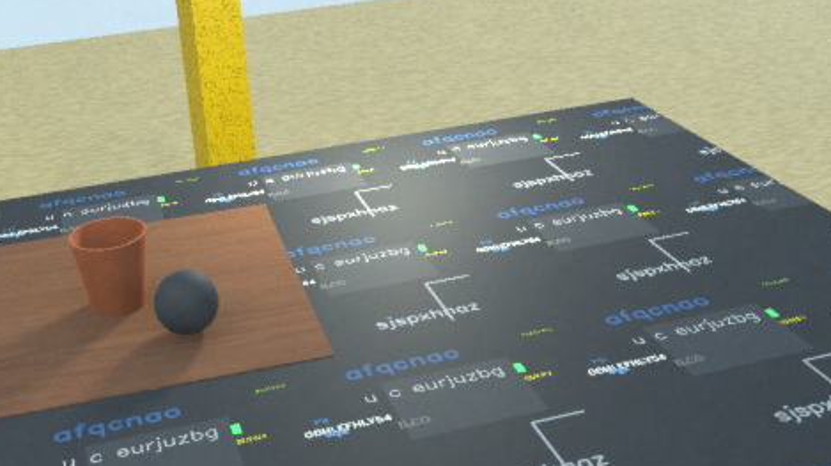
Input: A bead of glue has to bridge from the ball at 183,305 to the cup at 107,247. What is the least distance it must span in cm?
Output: 4.0
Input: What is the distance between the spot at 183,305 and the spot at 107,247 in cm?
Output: 16.2
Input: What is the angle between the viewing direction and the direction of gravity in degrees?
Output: 64
